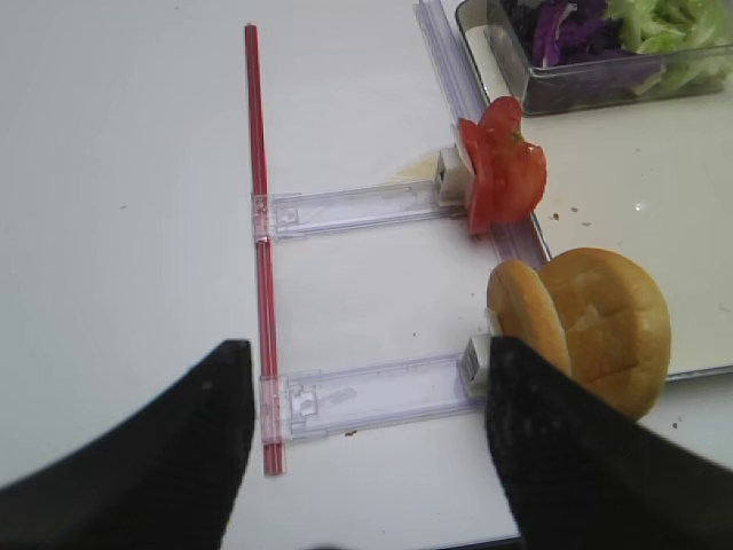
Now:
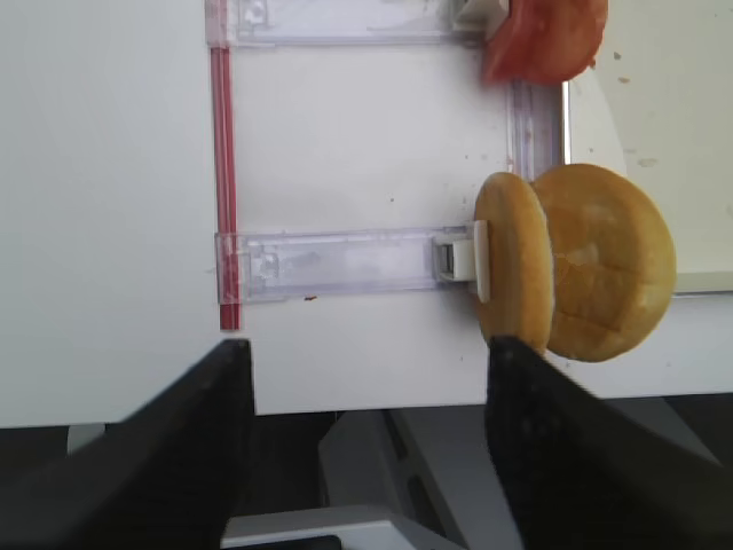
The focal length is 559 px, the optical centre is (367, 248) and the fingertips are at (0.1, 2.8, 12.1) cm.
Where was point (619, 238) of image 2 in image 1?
[606, 285]
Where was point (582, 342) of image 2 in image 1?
[613, 397]
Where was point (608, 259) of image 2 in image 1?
[605, 308]
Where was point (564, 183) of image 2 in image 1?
[553, 273]
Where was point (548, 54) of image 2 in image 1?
[511, 197]
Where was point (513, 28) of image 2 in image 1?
[479, 180]
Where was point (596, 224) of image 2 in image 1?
[586, 287]
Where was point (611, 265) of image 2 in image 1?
[609, 312]
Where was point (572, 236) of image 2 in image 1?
[572, 308]
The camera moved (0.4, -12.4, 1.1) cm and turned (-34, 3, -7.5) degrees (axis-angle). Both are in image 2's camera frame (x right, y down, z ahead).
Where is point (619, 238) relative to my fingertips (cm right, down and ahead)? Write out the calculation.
In image 1: (606, 285)
Lens distortion: small
Corrected for the turn = (606, 285) rotated by (34, -3, 7.5) degrees = (617, -37)
Parallax in y = -37 - 238 = -275 px
Pixels from centre = -37 - 248 = -285 px
Depth = (focal length * move down - pixels from centre * move ahead) / parallax = (559 * (-12.4) - (-285) * 1.1) / (-275) = (-6931.6 - (-313.5)) / (-275) = -6618.1 / (-275) = 24.1 cm
Right of the camera ~ 10.7 cm
Down from the camera ~ -0.4 cm
From the fingertips = (right, down, depth) - fingertips = (10.7, -0.4, 24.1) - (0.1, 2.8, 12.1) = (10.6, -3.2, 12.0) cm
Between the fingers? no
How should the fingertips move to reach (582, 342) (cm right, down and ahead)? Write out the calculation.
In image 1: (613, 397)
Lens distortion: small
Corrected for the turn = (613, 397) rotated by (34, -3, 7.5) degrees = (581, 86)
Parallax in y = 86 - 342 = -256 px
Pixels from centre = 86 - 248 = -162 px
Depth = (focal length * move down - pixels from centre * move ahead) / parallax = (559 * (-12.4) - (-162) * 1.1) / (-256) = (-6931.6 - (-178.2)) / (-256) = -6753.4 / (-256) = 26.4 cm
Right of the camera ~ 10.0 cm
Down from the camera ~ 4.4 cm
From the fingertips = (right, down, depth) - fingertips = (10.0, 4.4, 26.4) - (0.1, 2.8, 12.1) = (9.9, 1.6, 14.3) cm
Between the fingers? no
